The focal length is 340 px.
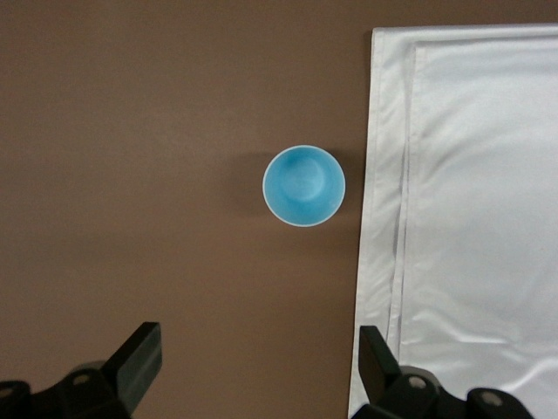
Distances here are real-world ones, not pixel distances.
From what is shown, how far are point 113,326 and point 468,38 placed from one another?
0.543 meters

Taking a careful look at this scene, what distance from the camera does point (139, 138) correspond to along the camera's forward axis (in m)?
0.395

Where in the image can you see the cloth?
[471, 218]

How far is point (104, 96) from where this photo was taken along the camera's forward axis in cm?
38.7

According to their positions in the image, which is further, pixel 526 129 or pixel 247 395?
pixel 247 395

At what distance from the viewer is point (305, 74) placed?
37.5 centimetres

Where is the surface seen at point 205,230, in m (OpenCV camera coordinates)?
(-0.093, 0.021, 0.411)

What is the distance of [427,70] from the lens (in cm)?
36.5

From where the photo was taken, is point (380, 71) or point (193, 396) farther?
point (193, 396)

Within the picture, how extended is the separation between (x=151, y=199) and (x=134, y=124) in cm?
8.9

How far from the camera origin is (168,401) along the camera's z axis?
455 millimetres

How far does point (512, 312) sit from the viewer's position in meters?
0.411

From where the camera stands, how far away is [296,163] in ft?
1.279

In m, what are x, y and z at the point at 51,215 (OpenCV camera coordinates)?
(-0.285, 0.002, 0.415)

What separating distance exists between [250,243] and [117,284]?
18.0cm

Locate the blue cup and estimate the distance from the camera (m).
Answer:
(304, 185), 0.394 m

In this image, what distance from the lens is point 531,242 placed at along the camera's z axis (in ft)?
1.295

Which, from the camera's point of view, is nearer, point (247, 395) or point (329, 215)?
point (329, 215)

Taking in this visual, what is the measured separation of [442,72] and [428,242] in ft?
0.627
